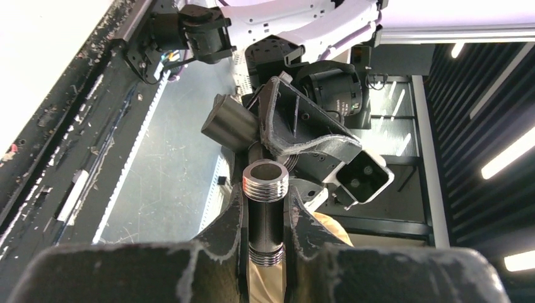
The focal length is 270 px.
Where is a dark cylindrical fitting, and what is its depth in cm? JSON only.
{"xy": [231, 124], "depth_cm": 17.2}
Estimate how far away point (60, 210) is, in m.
0.340
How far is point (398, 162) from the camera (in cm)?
416.4
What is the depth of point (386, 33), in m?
0.769
